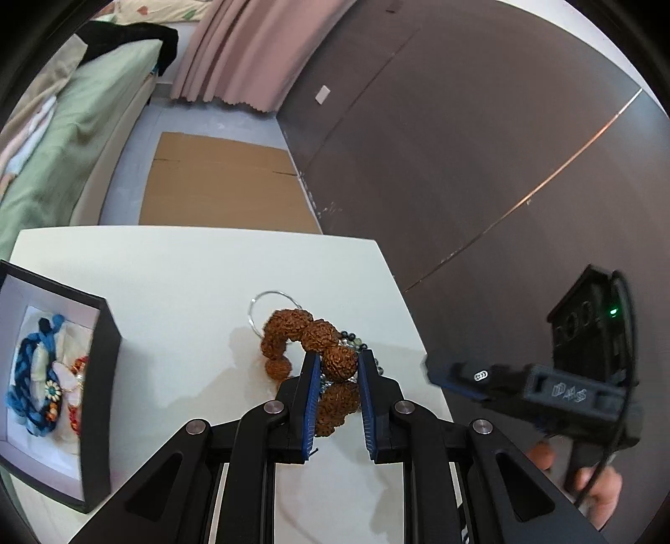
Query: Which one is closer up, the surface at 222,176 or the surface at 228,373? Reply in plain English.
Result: the surface at 228,373
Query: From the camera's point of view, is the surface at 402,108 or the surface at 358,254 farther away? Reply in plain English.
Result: Looks like the surface at 402,108.
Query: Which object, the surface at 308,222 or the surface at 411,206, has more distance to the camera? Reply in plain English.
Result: The farther one is the surface at 308,222.
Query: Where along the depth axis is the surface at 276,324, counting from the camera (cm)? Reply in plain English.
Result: Roughly 15.3 cm from the viewpoint.
